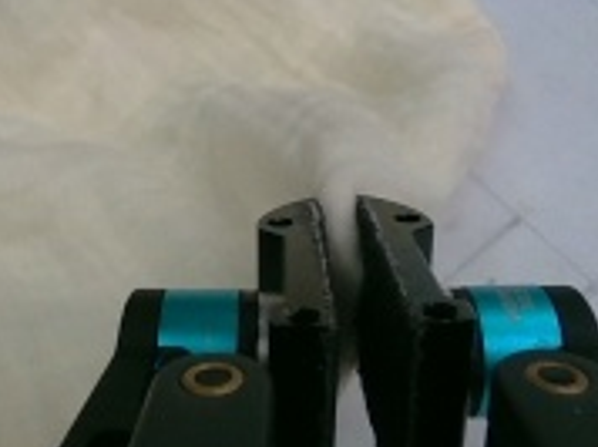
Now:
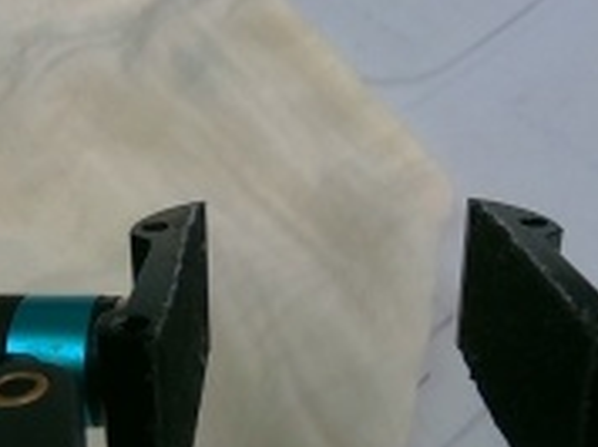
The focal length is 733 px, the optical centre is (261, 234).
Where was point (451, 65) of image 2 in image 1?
out of view
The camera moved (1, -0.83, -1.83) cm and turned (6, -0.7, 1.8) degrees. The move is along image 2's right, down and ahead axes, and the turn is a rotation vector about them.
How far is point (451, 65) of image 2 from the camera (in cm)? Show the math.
Same point in image 1: out of view, so can't triangulate
Depth by eye ≈ 21.0 cm
